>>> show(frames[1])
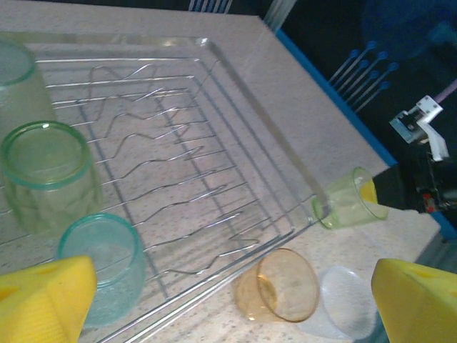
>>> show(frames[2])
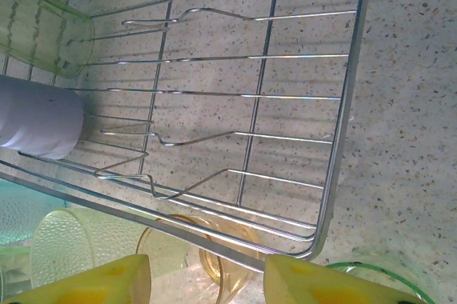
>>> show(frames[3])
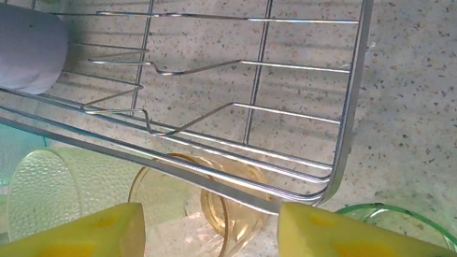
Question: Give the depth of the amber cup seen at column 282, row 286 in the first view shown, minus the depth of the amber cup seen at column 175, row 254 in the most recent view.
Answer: 0.118 meters.

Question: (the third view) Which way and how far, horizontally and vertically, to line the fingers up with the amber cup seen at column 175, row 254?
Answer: 0.020 meters left and 0.128 meters down.

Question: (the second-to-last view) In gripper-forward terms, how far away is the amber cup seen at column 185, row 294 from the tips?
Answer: Approximately 0.105 meters.

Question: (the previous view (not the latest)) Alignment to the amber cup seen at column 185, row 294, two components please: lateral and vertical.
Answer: 0.015 meters left and 0.138 meters down.

